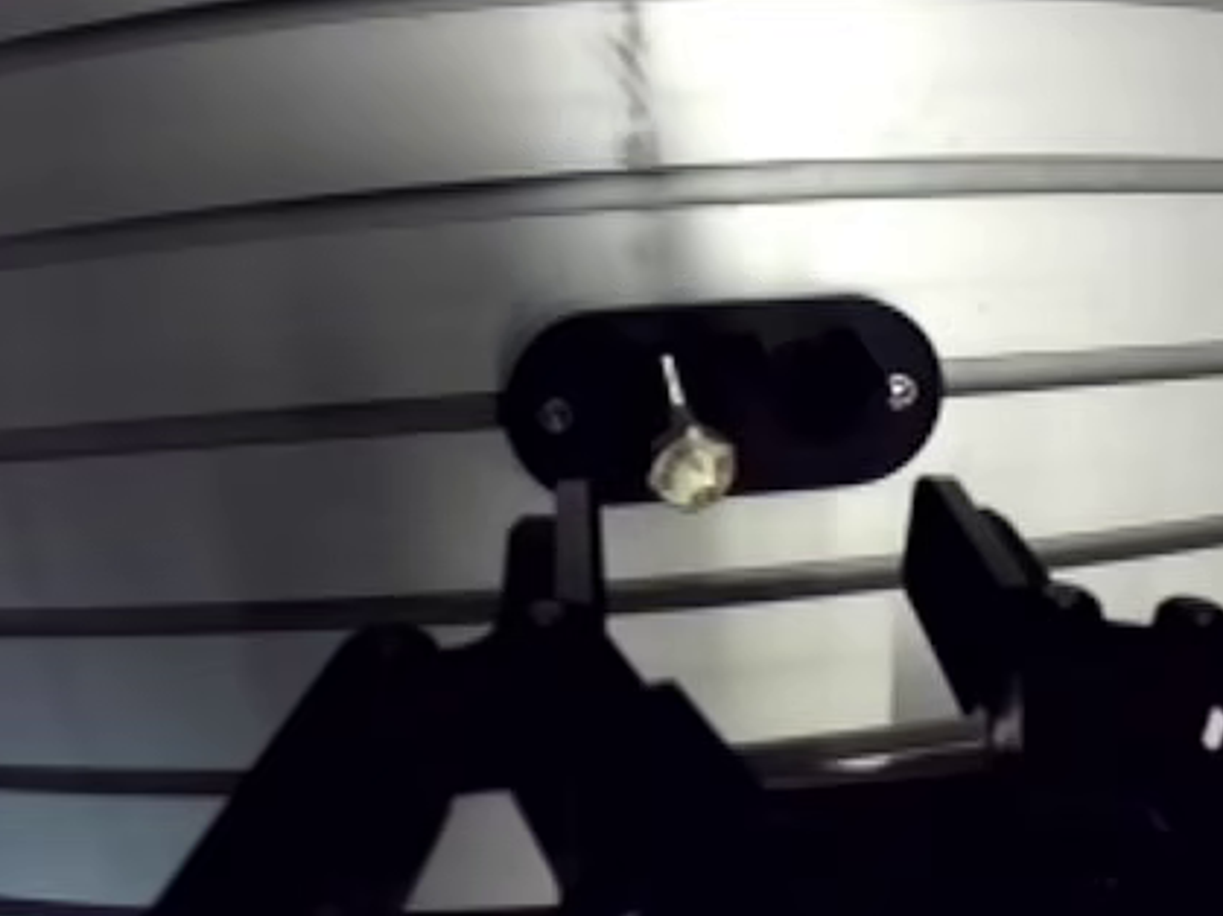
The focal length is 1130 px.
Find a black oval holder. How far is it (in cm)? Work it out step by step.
Position in the image: (792, 398)
Opposite edges: (497, 416), (943, 386)
Size in pixels = √((943 − 497)² + (416 − 386)²) = 447 px
Physical size ≈ 10.6 cm
Depth = focal length × physical size / size in pixels = 1130 × 10.6 / 447 = 26.8 cm
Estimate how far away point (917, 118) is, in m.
0.254
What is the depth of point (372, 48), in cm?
24.9
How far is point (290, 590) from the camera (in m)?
0.276
